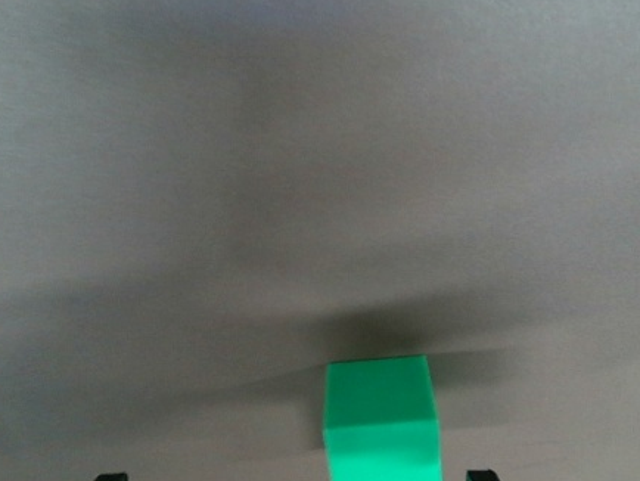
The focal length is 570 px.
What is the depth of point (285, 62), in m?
0.16
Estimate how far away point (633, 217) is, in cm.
18.3
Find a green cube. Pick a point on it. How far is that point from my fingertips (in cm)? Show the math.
Where the fingertips would meet: at (299, 480), depth ≈ 16.4 cm
Green cube: at (381, 416), depth ≈ 18.3 cm
Forward = object depth - fingertip depth = 18.3 - 16.4 = 1.9 cm
Right of the fingertips ≈ 2.5 cm
Down from the fingertips ≈ -1.3 cm
Straight-line distance = √(forward² + right² + down²) = √(1.9² + 2.5² + (-1.3)²) = 3.4 cm
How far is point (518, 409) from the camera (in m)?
0.22
